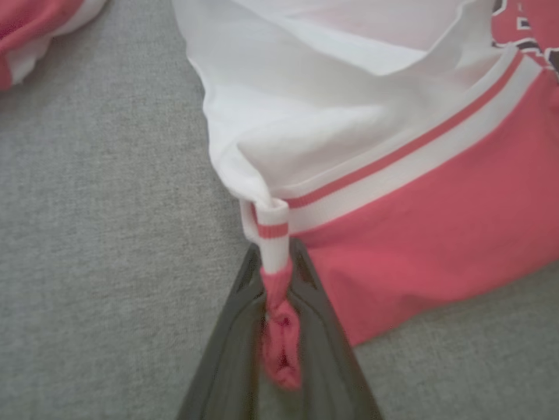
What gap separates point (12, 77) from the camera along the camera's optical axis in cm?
11.1

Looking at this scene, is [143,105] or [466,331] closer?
[466,331]

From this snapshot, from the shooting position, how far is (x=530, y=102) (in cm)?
10.6

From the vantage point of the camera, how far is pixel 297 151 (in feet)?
0.30

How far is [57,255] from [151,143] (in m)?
0.05

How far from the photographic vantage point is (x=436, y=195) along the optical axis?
0.10m

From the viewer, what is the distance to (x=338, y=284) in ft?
0.30

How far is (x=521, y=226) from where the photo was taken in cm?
9.4

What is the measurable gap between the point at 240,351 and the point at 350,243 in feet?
0.17

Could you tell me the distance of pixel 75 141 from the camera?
0.362 ft

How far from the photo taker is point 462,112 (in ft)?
0.33

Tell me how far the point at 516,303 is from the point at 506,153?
54 mm

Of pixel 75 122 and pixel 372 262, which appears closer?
pixel 372 262

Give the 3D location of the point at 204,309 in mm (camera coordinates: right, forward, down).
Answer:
(-24, 89, 32)

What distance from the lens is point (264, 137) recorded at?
91 millimetres

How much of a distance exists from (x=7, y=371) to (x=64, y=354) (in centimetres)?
1.7

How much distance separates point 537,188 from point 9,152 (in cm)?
19.6

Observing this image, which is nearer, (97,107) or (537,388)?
(537,388)

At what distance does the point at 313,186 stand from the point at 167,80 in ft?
0.28

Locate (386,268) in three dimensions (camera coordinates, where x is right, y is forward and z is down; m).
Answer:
(0.035, 0.092, 0.019)

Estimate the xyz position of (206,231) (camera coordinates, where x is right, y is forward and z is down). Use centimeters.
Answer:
(-2.6, 9.9, 0.8)
